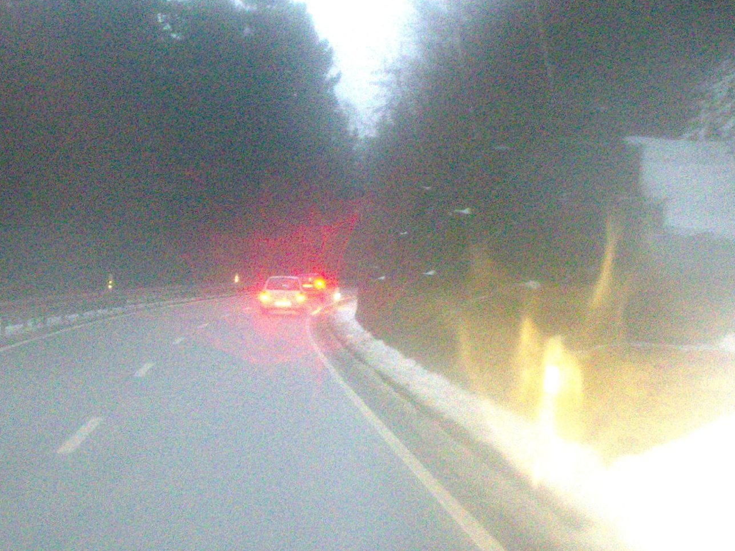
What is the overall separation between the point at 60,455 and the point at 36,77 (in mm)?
42704

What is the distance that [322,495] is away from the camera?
14.1 m

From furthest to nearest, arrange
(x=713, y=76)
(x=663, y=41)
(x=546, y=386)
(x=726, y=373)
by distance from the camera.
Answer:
1. (x=663, y=41)
2. (x=713, y=76)
3. (x=546, y=386)
4. (x=726, y=373)

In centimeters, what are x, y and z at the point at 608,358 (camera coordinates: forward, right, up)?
(1490, 183, -63)

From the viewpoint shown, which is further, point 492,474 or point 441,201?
point 441,201

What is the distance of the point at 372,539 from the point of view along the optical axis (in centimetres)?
1149

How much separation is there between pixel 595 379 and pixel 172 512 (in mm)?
3911

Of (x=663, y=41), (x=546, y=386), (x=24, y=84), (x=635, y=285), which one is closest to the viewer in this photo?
(x=546, y=386)

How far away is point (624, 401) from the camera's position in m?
14.6

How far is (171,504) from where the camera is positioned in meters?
13.1

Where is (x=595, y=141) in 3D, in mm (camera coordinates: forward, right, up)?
(26073, 3022, 1767)

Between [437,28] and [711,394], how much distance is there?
43.3 meters

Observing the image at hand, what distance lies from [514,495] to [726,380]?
68.6 inches

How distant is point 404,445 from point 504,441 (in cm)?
112

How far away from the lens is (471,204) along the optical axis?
1336 inches

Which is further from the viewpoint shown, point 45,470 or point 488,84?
point 488,84

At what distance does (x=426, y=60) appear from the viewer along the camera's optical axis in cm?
5612

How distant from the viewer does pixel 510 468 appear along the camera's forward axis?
50.8ft

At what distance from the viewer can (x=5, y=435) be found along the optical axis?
59.0 ft

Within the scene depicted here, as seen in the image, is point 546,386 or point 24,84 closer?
point 546,386

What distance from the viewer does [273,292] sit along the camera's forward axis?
67838mm

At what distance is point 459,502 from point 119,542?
3.26 meters

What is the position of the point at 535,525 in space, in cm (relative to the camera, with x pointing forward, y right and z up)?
(1238, 106, -157)
